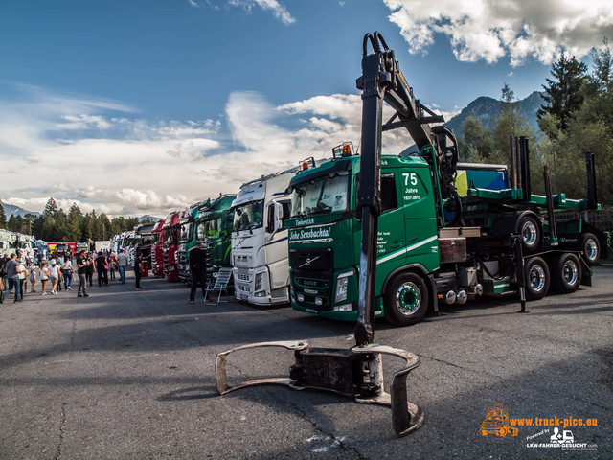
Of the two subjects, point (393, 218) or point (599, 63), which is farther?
point (599, 63)

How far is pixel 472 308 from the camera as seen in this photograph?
27.8 feet

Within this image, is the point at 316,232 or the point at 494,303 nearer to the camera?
the point at 316,232

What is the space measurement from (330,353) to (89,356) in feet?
14.3

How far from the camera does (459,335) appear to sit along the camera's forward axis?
6059 mm

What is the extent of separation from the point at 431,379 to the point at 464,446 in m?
1.38

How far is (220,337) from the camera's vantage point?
6.96m

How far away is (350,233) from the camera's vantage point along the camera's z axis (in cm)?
647

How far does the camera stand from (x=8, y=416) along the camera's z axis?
157 inches

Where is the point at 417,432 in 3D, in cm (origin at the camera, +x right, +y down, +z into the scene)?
(88, 161, 314)

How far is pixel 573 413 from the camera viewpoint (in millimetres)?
3332

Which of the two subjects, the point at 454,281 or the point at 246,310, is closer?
the point at 454,281

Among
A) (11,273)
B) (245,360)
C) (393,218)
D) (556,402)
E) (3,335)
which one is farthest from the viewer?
(11,273)

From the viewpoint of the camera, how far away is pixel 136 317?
9.79 metres

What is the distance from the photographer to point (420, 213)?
23.4ft

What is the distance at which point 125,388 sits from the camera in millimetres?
4586

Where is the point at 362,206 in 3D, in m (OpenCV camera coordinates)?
(0.63, -0.26, 4.41)

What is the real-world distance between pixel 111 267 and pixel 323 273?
20.8 meters

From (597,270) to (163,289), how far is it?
1677 cm

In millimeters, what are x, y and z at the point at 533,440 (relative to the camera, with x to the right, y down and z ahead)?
(1710, 1587, 2984)

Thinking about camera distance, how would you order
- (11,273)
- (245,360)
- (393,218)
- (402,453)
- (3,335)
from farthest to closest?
(11,273)
(3,335)
(393,218)
(245,360)
(402,453)

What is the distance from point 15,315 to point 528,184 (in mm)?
13794

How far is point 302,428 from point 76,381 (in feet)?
10.8
